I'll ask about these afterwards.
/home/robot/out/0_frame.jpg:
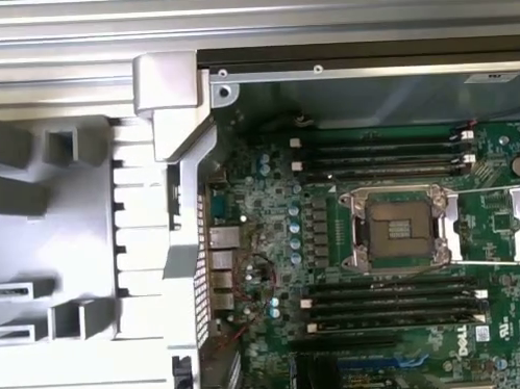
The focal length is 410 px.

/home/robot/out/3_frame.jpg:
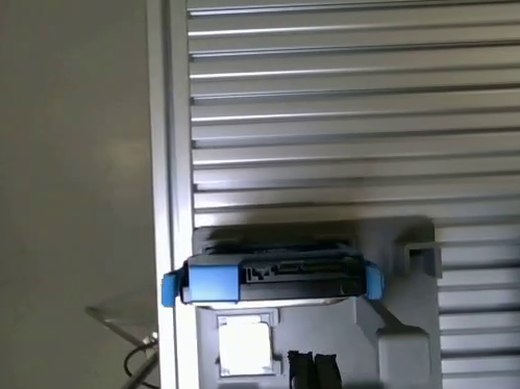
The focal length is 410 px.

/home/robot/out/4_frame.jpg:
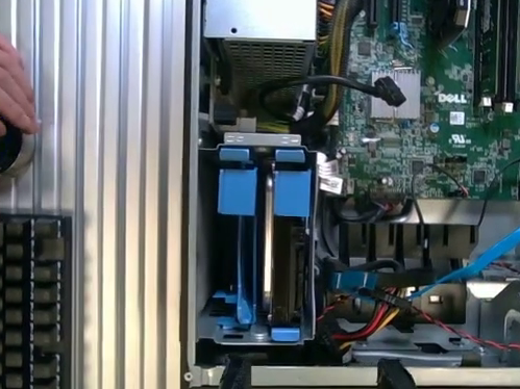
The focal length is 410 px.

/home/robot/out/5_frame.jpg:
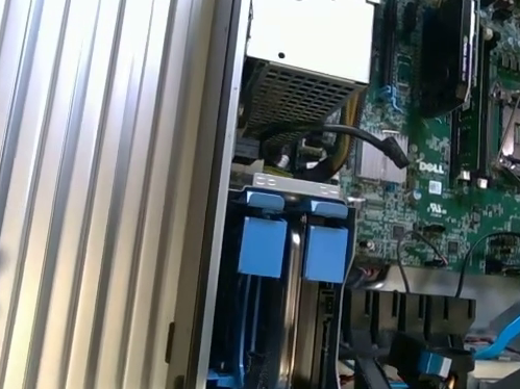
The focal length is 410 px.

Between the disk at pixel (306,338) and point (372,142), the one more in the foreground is the disk at pixel (306,338).
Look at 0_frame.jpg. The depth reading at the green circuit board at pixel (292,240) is 13.8 inches.
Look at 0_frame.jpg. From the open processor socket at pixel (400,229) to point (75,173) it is 11.8 inches.
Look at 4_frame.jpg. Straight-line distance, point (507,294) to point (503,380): 2.3 inches.
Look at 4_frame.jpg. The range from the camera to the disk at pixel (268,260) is 9.6 inches.
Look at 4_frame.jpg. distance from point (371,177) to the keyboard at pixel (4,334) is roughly 14.2 inches
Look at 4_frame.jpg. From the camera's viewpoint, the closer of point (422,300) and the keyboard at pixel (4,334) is point (422,300).
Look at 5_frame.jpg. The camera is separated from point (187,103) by 14.1 inches.
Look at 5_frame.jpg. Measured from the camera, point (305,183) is 7.8 inches away.
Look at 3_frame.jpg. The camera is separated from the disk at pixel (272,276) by 8.5 inches.
